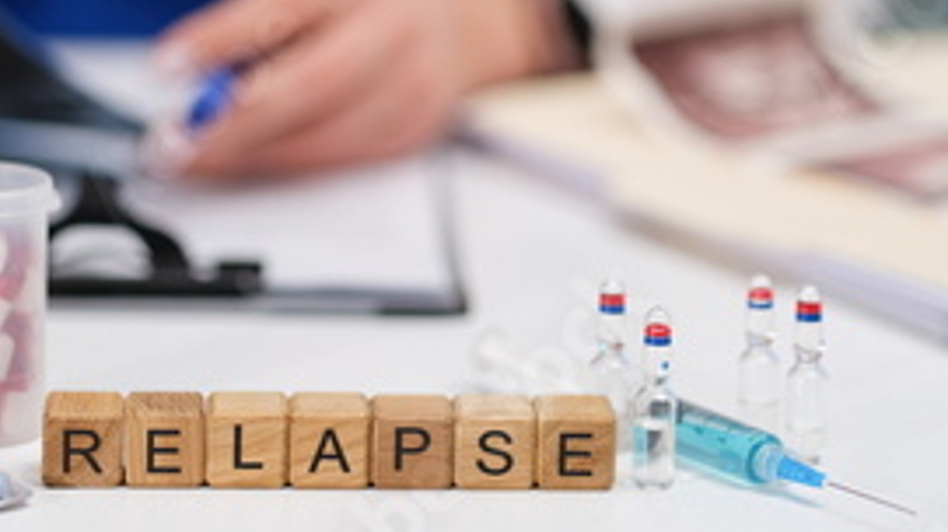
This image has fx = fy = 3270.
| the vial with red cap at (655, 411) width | 0.9 centimetres. |
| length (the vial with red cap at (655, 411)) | 3.5 centimetres. |
